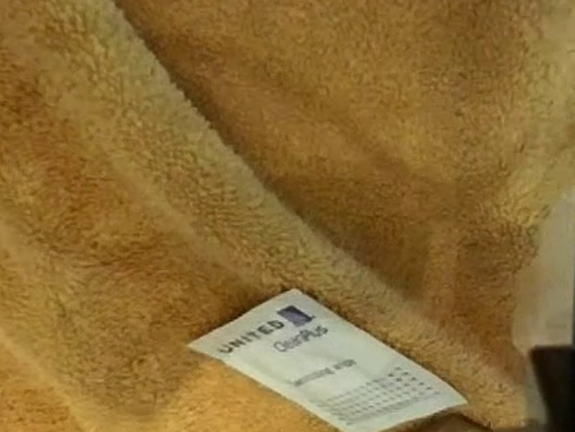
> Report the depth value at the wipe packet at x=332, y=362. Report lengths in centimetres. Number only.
32.8
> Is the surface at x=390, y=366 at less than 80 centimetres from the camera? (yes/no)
Yes.
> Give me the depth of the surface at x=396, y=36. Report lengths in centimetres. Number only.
28.6
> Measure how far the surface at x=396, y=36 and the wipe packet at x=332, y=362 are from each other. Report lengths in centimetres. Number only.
11.2
